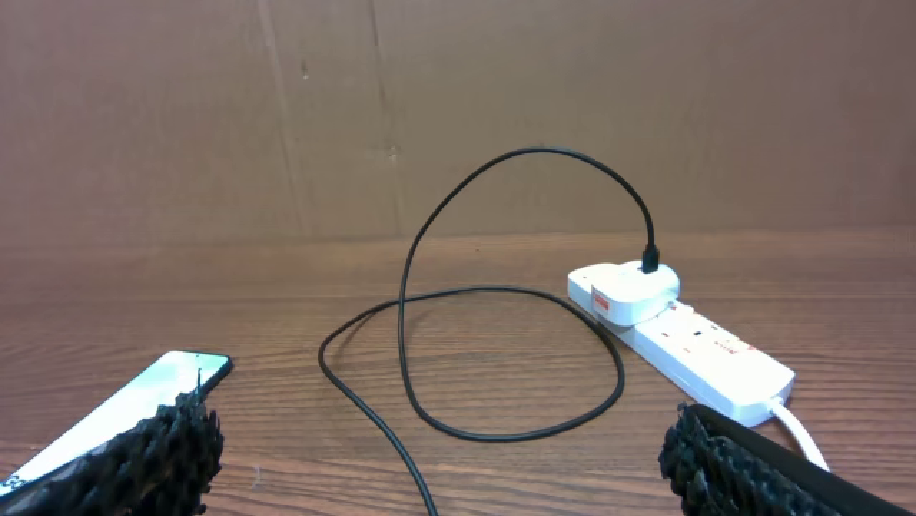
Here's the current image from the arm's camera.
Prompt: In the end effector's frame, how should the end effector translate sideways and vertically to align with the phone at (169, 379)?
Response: 9.8 inches left, then 7.5 inches down

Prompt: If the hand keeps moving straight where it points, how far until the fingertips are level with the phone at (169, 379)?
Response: 9.7 inches

